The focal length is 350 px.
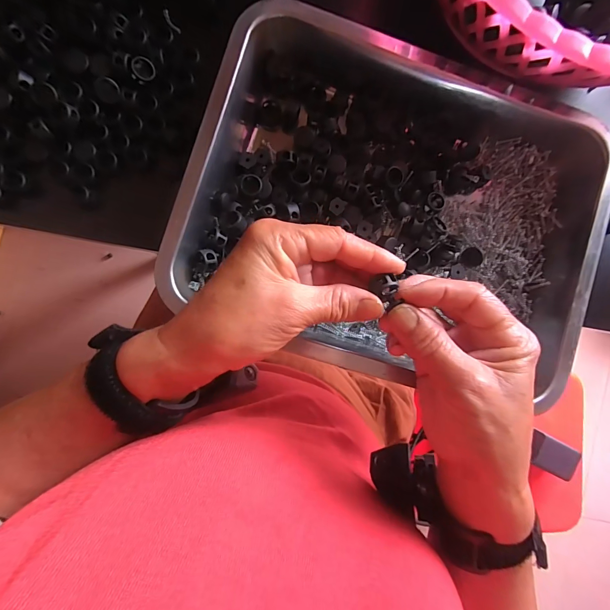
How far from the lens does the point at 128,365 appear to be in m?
0.184

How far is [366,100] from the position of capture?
27.8cm

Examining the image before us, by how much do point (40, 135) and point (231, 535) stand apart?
29.0 cm

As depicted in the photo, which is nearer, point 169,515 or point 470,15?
point 169,515

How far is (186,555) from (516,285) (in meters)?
0.294

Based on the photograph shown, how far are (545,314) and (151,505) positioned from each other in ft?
1.012

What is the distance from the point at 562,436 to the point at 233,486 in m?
0.658

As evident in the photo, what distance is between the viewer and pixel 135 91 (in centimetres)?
26.7

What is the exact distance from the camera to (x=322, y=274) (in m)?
0.221

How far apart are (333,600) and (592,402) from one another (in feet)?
4.565

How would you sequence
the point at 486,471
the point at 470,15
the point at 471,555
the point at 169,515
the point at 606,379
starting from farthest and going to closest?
the point at 606,379 > the point at 470,15 > the point at 471,555 > the point at 486,471 > the point at 169,515

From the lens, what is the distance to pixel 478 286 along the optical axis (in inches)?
7.40

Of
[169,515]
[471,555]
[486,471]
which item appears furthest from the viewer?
[471,555]

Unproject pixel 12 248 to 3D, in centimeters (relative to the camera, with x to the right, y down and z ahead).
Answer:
(-74.7, -14.7, 92.2)

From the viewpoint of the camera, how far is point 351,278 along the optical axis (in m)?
0.219

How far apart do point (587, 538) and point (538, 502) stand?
3.087 feet

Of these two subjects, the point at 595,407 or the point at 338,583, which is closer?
the point at 338,583

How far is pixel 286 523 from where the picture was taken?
179 mm

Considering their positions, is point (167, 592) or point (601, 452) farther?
point (601, 452)

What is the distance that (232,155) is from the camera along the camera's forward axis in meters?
0.270

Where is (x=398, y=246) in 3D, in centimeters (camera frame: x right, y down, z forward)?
(7.7, -4.8, 27.7)

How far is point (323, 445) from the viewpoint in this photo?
26.8 cm

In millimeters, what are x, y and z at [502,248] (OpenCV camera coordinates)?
(173, -49, 291)
